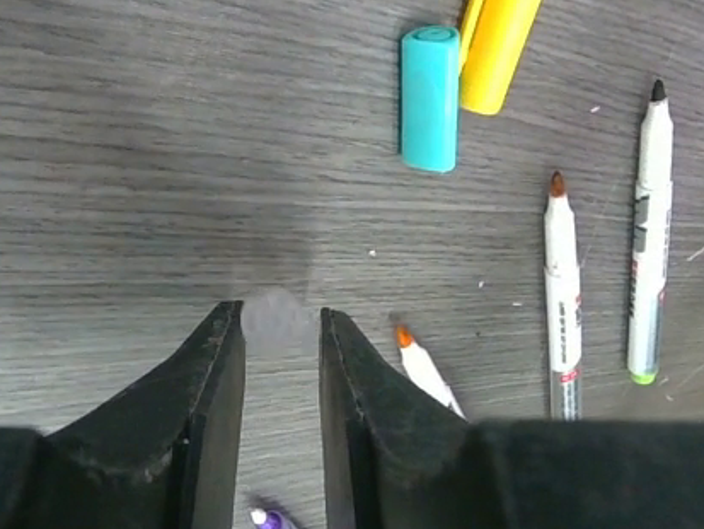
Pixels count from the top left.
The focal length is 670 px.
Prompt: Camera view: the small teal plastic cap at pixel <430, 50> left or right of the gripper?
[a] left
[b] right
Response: b

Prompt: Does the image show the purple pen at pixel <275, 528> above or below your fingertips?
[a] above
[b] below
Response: b

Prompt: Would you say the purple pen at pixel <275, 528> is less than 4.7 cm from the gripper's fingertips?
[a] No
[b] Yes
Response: a

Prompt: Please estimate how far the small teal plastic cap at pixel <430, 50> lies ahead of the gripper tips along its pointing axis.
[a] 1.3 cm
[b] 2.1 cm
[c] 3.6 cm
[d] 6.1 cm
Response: c

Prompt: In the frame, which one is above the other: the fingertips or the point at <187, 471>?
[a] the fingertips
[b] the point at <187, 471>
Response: a

